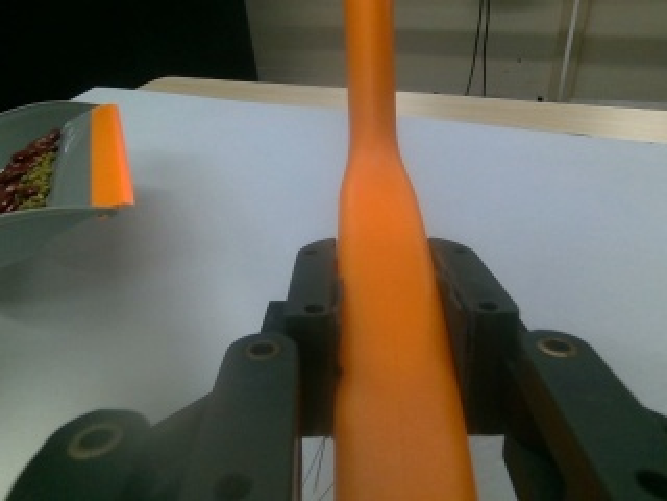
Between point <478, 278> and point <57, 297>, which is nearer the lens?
point <478, 278>
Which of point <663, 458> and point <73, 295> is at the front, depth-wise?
point <663, 458>
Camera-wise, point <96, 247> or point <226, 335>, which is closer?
point <226, 335>
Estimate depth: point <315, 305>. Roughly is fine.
83 mm
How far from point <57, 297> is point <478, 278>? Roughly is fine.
255 mm
